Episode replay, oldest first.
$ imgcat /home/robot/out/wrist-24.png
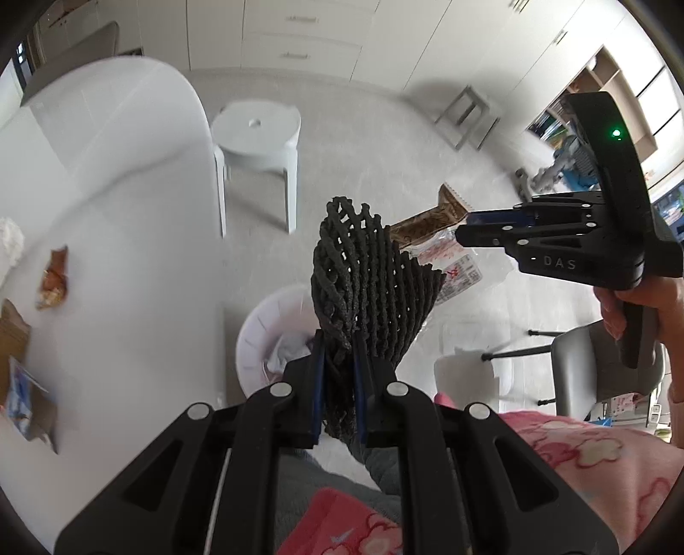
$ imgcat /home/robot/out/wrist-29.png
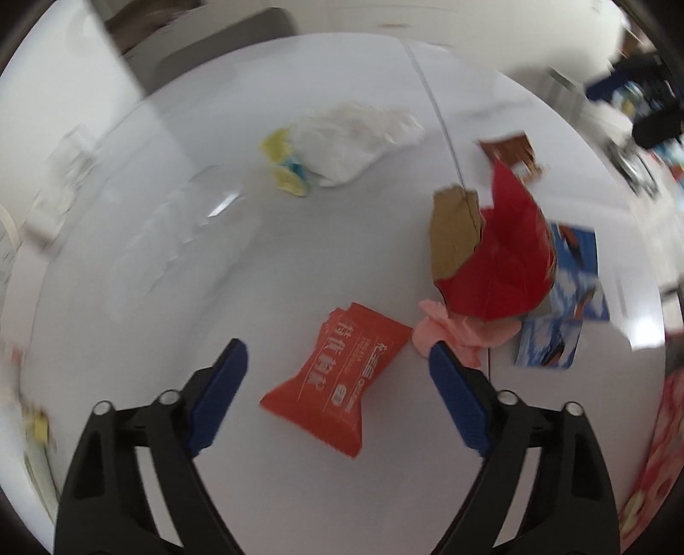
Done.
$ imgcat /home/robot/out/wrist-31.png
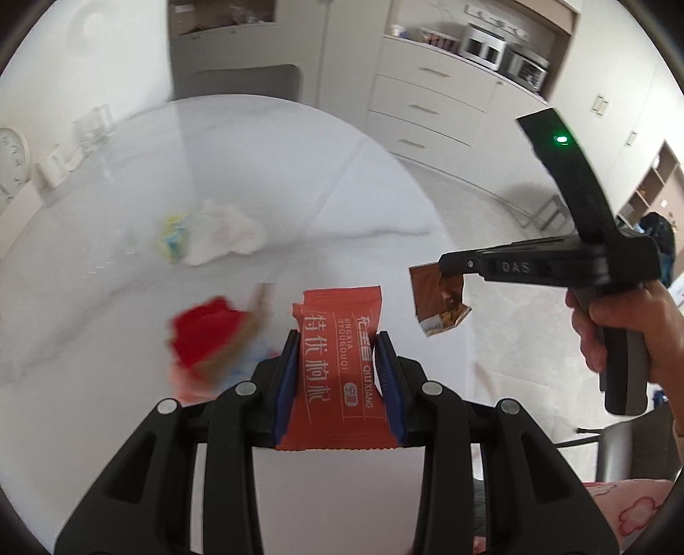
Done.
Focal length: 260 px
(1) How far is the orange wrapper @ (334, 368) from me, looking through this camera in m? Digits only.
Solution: 0.098
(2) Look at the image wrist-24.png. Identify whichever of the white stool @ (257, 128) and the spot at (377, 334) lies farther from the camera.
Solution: white stool @ (257, 128)
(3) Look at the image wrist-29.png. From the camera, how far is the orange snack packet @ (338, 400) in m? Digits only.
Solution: 0.118
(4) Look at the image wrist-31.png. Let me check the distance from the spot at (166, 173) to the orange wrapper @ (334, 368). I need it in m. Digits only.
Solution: 0.467
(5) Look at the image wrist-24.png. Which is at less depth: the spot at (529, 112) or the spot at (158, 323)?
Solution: spot at (158, 323)
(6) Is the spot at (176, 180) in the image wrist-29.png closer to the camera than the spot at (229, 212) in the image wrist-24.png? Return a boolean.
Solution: true
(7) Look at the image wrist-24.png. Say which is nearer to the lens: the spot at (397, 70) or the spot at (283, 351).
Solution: spot at (283, 351)
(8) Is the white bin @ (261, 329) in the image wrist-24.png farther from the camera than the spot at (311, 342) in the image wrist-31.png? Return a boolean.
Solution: true
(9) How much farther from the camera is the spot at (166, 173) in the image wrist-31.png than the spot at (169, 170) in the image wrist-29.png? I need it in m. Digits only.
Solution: 0.116
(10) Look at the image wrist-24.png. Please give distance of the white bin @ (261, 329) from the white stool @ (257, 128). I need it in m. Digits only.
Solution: 0.553
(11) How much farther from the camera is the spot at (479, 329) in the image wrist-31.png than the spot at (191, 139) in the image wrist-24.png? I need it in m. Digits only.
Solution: 0.903
